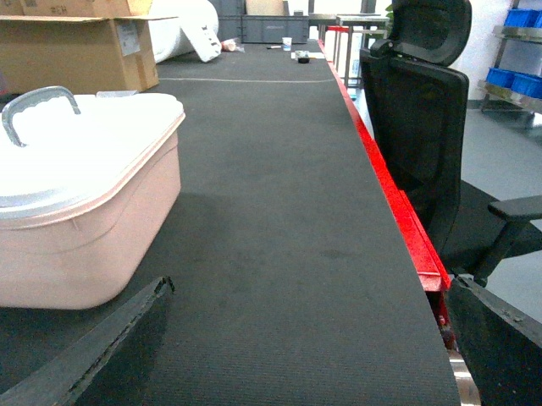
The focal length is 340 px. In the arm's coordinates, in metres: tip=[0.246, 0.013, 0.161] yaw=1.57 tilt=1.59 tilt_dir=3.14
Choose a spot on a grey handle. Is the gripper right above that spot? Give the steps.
Grey handle: at (30, 99)
Spot straight below the gripper: below the picture
Offset right in the picture ≈ -0.278 m
Offset up in the picture ≈ 0.297 m
Picture right, in the arm's axes = (cos(yaw), sin(yaw)) = (cos(1.57), sin(1.57)) = (0.001, 1.000)
Picture up, in the arm's axes = (-sin(yaw), cos(yaw)) = (-1.000, 0.001)
Move = offset right × picture right + offset up × picture up = -0.278 × (0.001, 1.000) + 0.297 × (-1.000, 0.001) = (-0.297, -0.278) m
Target = tip + move = (0.246, 0.013) + (-0.297, -0.278) = (-0.051, -0.265) m
Length of the move = √((-0.297)² + (-0.278)²) = 0.407 m
Lined up (within 0.02 m)? 0.407 ≥ 0.02, so no
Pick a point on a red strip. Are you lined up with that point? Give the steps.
Red strip: at (432, 272)
Spot straight below the gripper: below the picture
Offset right in the picture ≈ 0.187 m
Offset up in the picture ≈ 0.262 m
Picture right, in the arm's axes = (cos(yaw), sin(yaw)) = (cos(1.57), sin(1.57)) = (0.001, 1.000)
Picture up, in the arm's axes = (-sin(yaw), cos(yaw)) = (-1.000, 0.001)
Move = offset right × picture right + offset up × picture up = 0.187 × (0.001, 1.000) + 0.262 × (-1.000, 0.001) = (-0.262, 0.187) m
Target = tip + move = (0.246, 0.013) + (-0.262, 0.187) = (-0.016, 0.200) m
Length of the move = √((-0.262)² + 0.187²) = 0.322 m
Lined up (within 0.02 m)? 0.322 ≥ 0.02, so no
